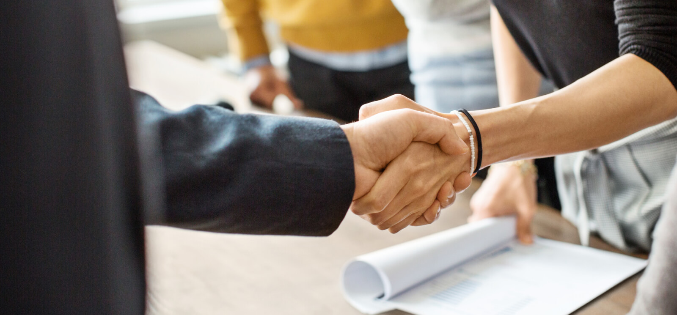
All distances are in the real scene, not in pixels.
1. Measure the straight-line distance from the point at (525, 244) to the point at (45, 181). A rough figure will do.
20 in
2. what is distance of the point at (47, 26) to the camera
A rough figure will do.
19 in
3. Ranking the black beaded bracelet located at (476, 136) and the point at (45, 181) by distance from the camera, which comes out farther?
the black beaded bracelet located at (476, 136)
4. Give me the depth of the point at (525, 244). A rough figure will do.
32 in
